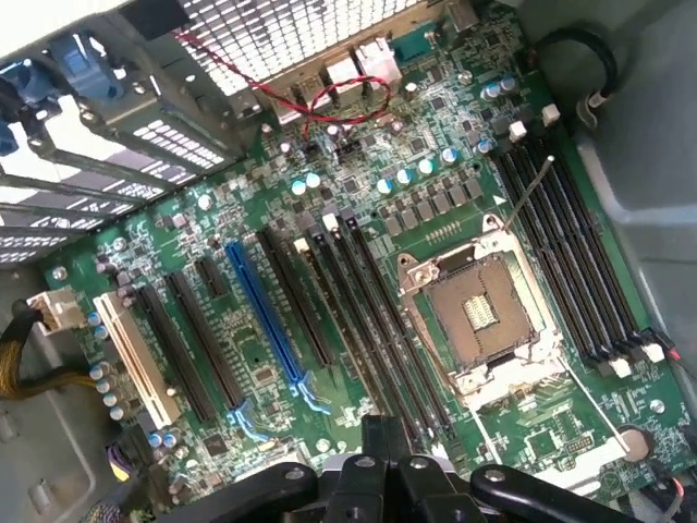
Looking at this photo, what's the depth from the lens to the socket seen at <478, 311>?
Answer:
It's about 257 millimetres away.
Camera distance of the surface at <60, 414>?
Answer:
Its depth is about 238 millimetres.
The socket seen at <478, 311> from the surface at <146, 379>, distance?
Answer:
Estimated: 201 millimetres.
